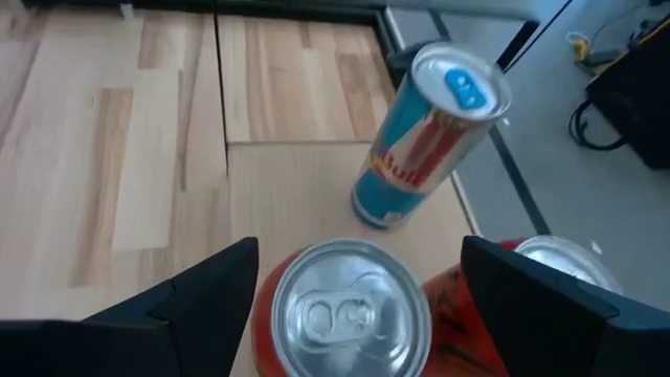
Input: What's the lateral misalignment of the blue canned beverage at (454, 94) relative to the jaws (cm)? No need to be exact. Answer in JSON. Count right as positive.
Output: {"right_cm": 5}
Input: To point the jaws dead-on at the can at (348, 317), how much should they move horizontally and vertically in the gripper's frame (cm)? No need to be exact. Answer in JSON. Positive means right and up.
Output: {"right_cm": -1, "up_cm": -2}
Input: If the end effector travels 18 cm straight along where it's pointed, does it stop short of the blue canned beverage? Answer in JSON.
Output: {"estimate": false}
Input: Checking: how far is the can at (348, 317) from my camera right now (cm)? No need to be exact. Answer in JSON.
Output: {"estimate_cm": 11}
